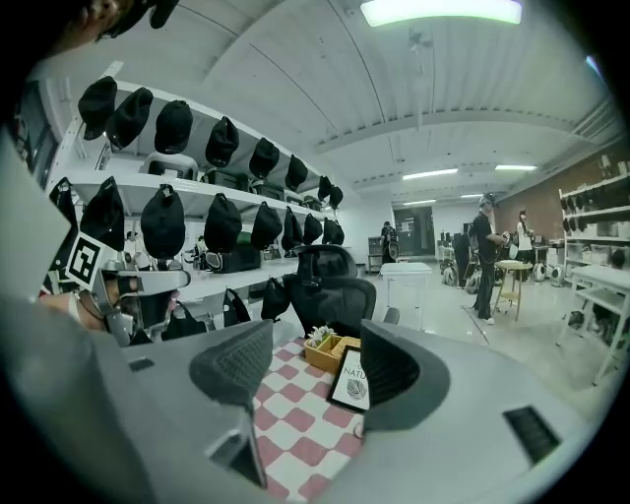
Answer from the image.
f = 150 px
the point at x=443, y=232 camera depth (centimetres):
362
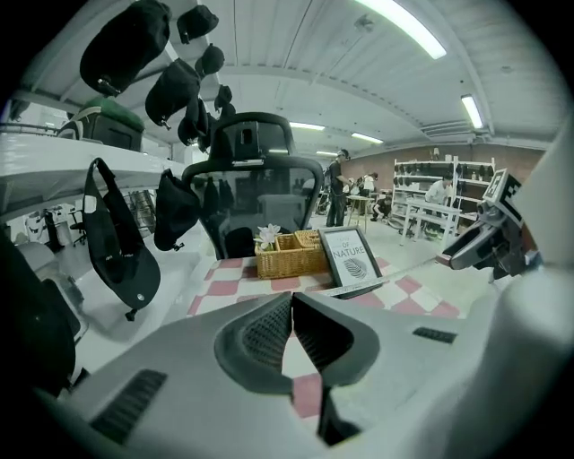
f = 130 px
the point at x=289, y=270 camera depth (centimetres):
38
